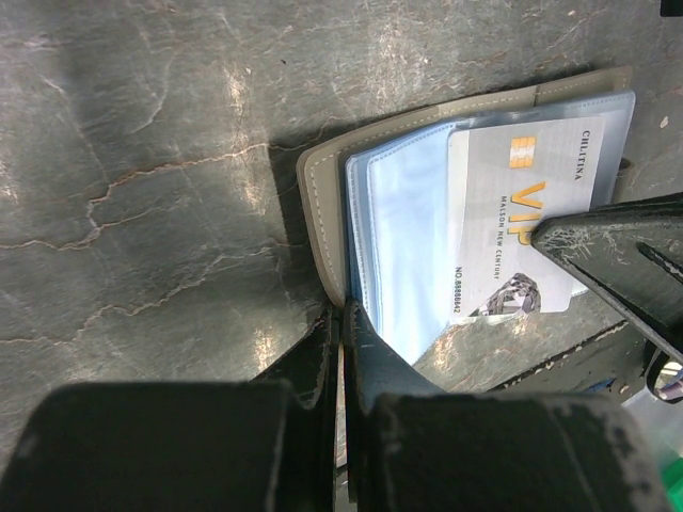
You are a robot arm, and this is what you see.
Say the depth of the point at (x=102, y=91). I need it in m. Roughly 0.093 m from the viewpoint.
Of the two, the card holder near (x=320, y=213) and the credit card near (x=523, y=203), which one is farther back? My answer is the credit card.
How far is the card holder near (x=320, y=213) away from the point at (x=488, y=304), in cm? 9.3 cm or so.
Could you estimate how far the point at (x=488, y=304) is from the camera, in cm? About 17.9 cm.
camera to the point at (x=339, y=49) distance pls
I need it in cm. Estimated at 11.7 cm.
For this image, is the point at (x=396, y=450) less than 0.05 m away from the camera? yes
